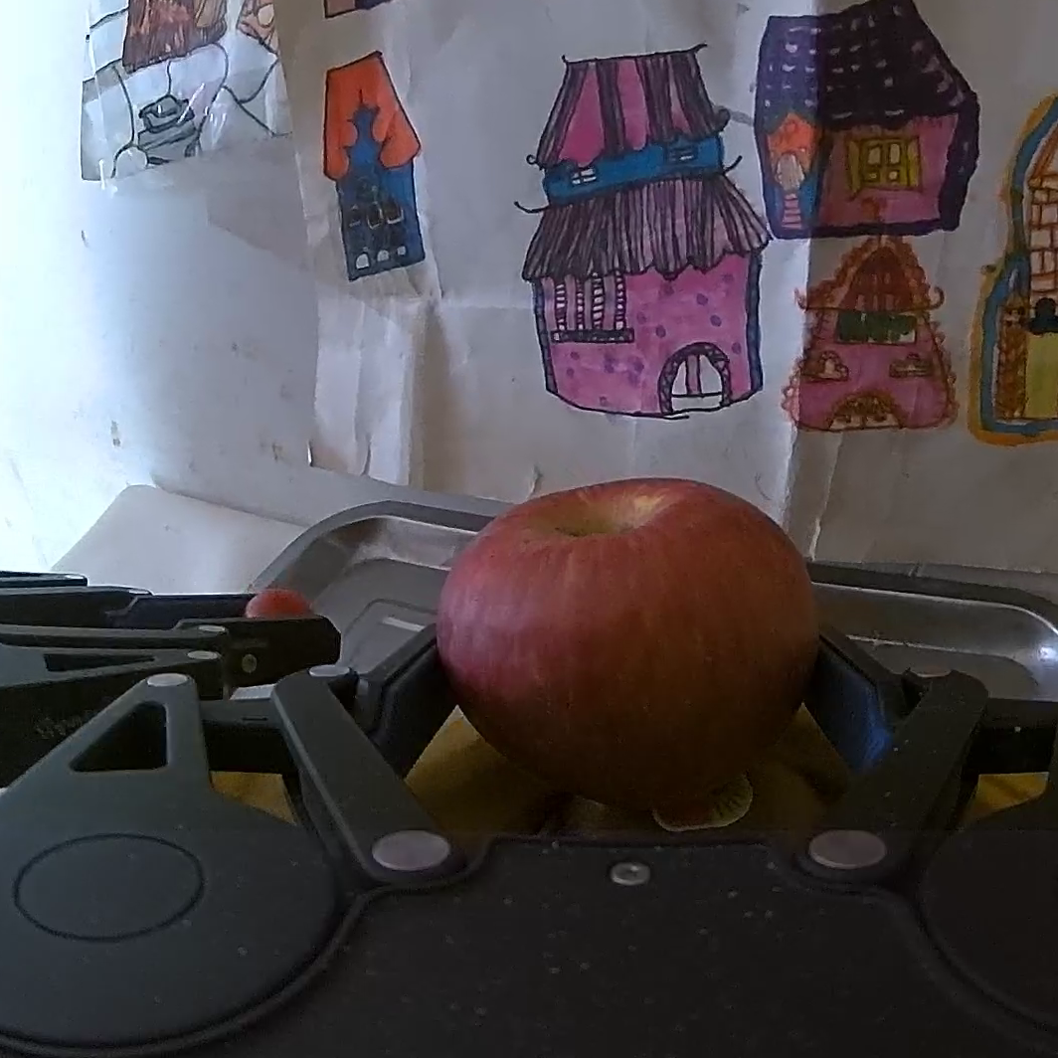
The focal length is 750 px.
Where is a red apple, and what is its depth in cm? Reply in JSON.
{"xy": [624, 631], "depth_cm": 10.5}
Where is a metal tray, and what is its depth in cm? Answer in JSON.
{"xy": [371, 569], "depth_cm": 28.8}
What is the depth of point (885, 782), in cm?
6.6
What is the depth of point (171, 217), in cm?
27.8
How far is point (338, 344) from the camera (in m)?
0.273
